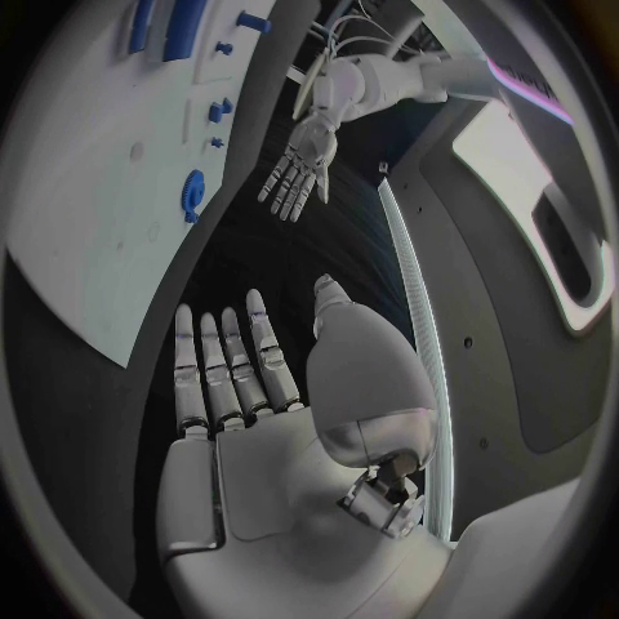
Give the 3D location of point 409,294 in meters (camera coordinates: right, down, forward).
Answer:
(1.143, -0.126, 1.705)

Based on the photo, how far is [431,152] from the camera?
1.538 metres

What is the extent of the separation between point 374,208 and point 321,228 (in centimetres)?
137.1

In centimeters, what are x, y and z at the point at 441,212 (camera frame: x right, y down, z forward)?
(144.8, -82.5, 139.9)

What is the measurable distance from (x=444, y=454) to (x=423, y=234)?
176.3 cm

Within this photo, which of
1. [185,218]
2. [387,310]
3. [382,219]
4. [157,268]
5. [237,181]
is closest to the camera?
[157,268]

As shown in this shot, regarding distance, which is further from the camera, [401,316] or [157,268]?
[401,316]

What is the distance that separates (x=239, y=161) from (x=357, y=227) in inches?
58.37

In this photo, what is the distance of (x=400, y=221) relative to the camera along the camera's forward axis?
203.5cm

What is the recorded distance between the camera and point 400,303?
5.270ft

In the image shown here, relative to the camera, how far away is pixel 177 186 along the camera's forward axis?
7.47 inches

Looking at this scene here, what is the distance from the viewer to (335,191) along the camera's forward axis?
5.615 ft

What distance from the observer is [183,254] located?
1.098ft

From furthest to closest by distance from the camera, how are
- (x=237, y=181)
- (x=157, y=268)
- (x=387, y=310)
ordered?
1. (x=387, y=310)
2. (x=237, y=181)
3. (x=157, y=268)

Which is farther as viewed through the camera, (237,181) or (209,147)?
(237,181)

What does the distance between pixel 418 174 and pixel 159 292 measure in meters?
2.747

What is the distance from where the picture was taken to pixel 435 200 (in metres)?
1.490

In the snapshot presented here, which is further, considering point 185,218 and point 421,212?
point 421,212

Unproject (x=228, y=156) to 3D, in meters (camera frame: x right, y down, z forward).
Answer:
(-0.192, -0.306, 0.346)

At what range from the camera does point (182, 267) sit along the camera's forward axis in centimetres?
35.1

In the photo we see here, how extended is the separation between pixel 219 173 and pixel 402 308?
1.763m

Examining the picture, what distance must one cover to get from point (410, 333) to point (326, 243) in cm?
107.2

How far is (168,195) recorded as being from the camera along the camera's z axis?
175mm
